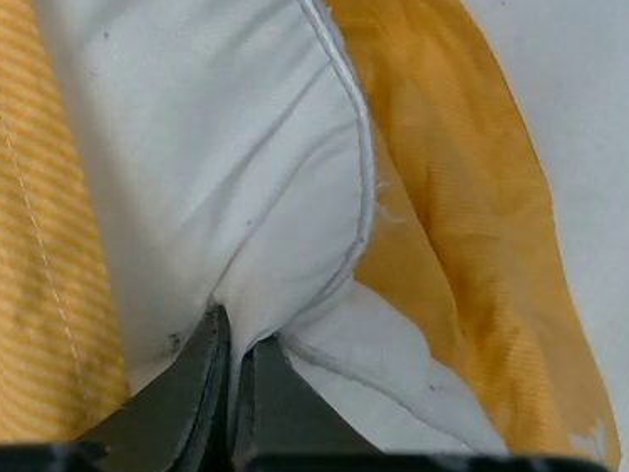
Tell me the distance from the camera to the pillow seen at 188,54. Report lengths in centimeters.
Answer:
Approximately 16.3 cm
Tell me the distance from the viewpoint to the spot at 235,205. Report lengths in centimeters.
Answer:
Approximately 16.4 cm
Estimate the distance that separates the pillow seen at 188,54 and the spot at 160,89. Report lengths in centimeters.
Answer:
Approximately 1.1 cm
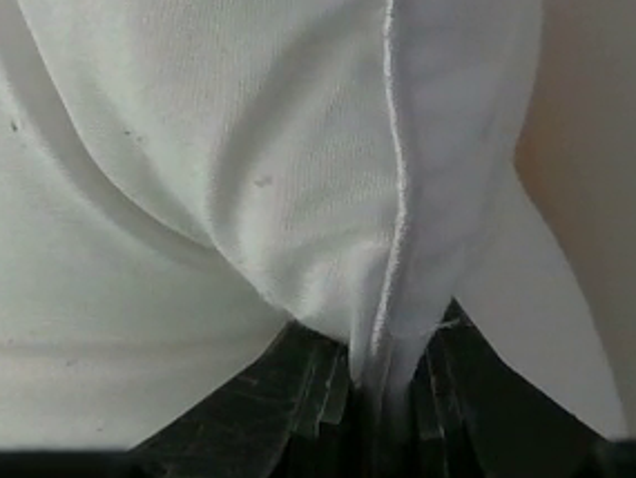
Tell me the distance from the camera to the pillow seen at 123,54. Report lengths in centimeters.
Answer:
Approximately 14.2 cm
Tell me the distance from the viewpoint to the spot at 429,39. Report lengths in centimeters.
Answer:
Approximately 11.6 cm
Estimate the distance that separates the spot at 405,298 and the pillow seen at 123,54. Report lengths in centimeters.
Answer:
Approximately 6.5 cm
